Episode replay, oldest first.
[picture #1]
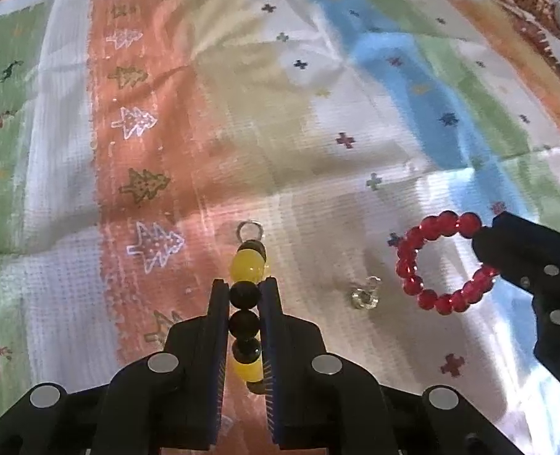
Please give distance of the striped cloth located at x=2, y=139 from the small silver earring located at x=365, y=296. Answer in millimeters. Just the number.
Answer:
353
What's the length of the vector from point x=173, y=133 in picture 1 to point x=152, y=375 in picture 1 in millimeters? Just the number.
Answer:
284
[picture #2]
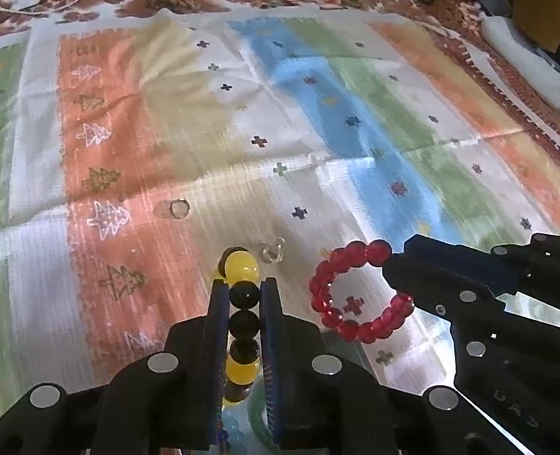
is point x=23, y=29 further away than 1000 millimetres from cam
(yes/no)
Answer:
No
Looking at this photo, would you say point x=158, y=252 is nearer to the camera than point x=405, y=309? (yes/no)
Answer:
No
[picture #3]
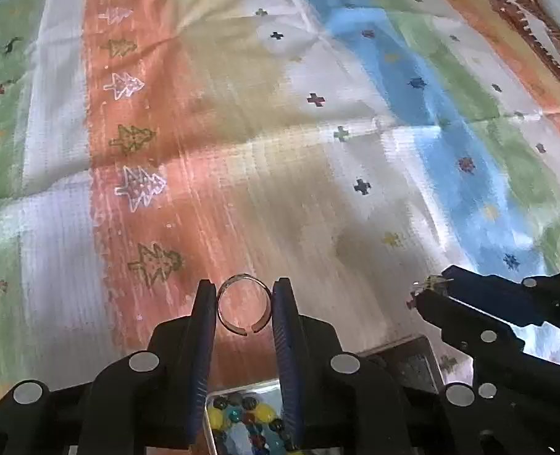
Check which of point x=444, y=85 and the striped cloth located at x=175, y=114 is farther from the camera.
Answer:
point x=444, y=85
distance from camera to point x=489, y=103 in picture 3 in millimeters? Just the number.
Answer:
452
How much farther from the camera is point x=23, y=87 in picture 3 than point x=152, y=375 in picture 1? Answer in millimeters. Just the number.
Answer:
243
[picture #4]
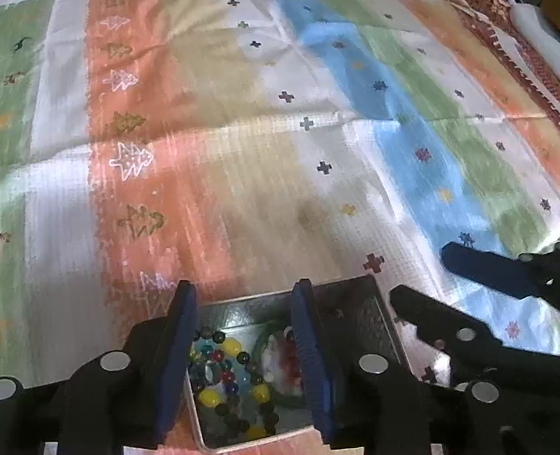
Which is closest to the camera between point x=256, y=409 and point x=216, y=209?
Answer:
point x=256, y=409
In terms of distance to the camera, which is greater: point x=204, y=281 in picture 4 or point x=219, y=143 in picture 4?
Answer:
point x=219, y=143 in picture 4
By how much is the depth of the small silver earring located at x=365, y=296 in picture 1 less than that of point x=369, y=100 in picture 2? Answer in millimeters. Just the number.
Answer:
280
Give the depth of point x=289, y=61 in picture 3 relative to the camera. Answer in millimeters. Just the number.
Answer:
400
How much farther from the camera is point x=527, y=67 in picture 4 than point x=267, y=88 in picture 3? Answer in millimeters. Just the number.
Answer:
366
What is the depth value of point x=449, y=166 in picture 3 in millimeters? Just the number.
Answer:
375
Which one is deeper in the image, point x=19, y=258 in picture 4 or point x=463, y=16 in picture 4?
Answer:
point x=463, y=16 in picture 4
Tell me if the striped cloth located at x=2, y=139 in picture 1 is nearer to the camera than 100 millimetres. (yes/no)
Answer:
No
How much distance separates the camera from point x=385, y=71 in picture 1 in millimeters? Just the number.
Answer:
425
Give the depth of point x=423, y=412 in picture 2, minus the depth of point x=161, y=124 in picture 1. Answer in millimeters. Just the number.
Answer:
-259
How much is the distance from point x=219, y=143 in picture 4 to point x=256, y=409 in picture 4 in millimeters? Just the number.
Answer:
254
